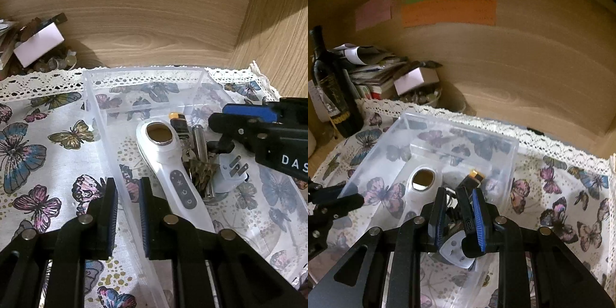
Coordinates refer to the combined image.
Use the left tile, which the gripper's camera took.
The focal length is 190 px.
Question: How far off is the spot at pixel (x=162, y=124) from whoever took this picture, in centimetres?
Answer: ~19.8 cm

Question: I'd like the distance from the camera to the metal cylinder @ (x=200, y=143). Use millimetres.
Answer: ~216 mm

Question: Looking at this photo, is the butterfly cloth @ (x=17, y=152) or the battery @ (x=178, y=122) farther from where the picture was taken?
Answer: the battery

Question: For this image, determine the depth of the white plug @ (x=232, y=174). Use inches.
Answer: ~7.5 in

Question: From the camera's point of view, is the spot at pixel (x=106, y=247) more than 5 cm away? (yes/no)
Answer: yes

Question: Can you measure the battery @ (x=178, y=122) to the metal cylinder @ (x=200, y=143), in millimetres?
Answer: ~47 mm

